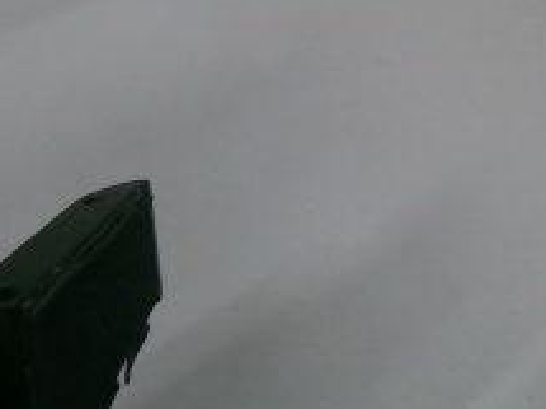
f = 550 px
> What distance is the spot at (x=227, y=255) from the camera at? I need it in cm.
That's 14.4 cm.
> Tell me which of the spot at (x=511, y=36) and the spot at (x=245, y=209) is more distant from the lens.
the spot at (x=511, y=36)
> Roughly how far is the spot at (x=11, y=8) from the spot at (x=511, y=36) in the actual scene? I need it in cm.
roughly 17.5 cm
> Is the spot at (x=534, y=240) nearer than 30 cm to the camera or not? True or false?
true
